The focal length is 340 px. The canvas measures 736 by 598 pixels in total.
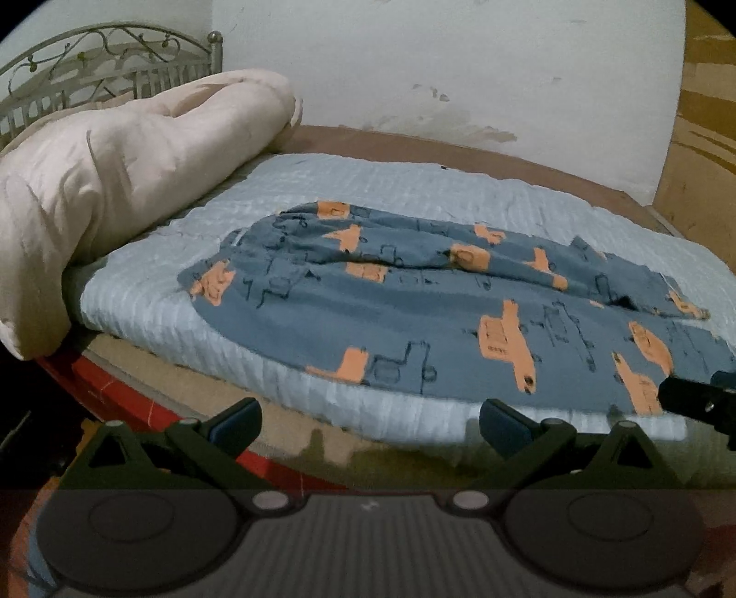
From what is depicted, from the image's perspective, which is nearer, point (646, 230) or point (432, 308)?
point (432, 308)

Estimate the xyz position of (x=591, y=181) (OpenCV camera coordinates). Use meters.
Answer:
(1.007, -0.598, 1.244)

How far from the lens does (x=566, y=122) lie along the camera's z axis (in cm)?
116.8

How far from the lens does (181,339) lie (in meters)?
0.247

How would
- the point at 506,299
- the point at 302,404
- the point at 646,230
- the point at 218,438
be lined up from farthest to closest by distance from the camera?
the point at 646,230 > the point at 506,299 > the point at 302,404 > the point at 218,438

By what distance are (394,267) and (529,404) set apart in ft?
0.577

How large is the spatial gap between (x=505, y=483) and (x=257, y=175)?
69.2 centimetres

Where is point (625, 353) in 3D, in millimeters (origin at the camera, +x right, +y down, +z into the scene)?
(215, 33, 230)

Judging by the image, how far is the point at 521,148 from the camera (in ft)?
4.336

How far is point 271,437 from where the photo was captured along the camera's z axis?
225 mm

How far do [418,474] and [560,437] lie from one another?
0.144 metres

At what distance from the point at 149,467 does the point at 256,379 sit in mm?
172

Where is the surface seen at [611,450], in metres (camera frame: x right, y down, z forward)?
(0.066, 0.037, 0.071)

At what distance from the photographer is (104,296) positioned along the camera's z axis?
26.9cm

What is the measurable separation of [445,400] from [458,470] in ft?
0.188

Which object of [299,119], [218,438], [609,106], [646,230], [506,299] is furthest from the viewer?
[609,106]

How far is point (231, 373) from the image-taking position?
0.243 metres

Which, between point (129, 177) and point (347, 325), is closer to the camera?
point (347, 325)

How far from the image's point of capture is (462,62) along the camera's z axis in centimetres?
118.3

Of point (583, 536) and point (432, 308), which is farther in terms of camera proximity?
point (432, 308)

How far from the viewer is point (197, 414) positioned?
0.792 ft

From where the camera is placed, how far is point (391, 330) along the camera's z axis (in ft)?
0.750

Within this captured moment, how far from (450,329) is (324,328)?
8.4 cm
